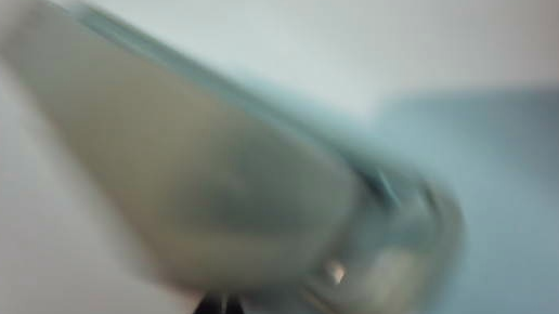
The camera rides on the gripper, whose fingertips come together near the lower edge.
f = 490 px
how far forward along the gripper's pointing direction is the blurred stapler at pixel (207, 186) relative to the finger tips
4.7 cm ahead.

